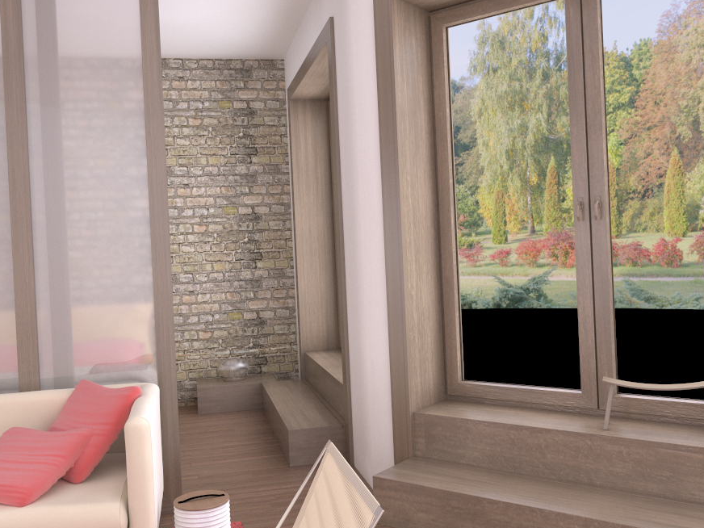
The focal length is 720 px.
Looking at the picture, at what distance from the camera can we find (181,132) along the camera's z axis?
21.8ft

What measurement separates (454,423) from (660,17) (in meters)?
2.26

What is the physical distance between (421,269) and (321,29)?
1984mm

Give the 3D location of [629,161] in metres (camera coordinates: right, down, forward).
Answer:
(1.37, -0.51, 3.55)

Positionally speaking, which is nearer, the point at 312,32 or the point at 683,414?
the point at 683,414

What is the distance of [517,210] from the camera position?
12.8 feet

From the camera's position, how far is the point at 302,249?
21.2 feet

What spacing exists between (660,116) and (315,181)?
11.6ft

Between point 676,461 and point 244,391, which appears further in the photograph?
point 244,391

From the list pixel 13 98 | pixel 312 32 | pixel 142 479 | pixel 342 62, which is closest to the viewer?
pixel 142 479

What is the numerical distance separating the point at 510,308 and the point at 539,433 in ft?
2.43

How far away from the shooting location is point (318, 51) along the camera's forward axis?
4.98 meters

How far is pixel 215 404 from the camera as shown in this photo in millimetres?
6308

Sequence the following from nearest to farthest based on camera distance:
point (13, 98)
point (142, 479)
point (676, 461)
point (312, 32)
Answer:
point (142, 479)
point (676, 461)
point (13, 98)
point (312, 32)

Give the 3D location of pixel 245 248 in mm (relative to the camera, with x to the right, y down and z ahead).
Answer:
(-1016, -150, 6786)

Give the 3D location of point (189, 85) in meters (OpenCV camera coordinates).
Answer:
(-1.52, -1.67, 6.66)

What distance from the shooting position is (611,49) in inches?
141

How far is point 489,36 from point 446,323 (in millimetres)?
1637

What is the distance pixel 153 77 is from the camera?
152 inches

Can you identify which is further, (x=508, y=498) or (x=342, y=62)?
(x=342, y=62)

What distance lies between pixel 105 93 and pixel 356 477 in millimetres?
2710

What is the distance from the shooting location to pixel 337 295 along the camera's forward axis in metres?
6.54

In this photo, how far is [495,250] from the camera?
400 centimetres
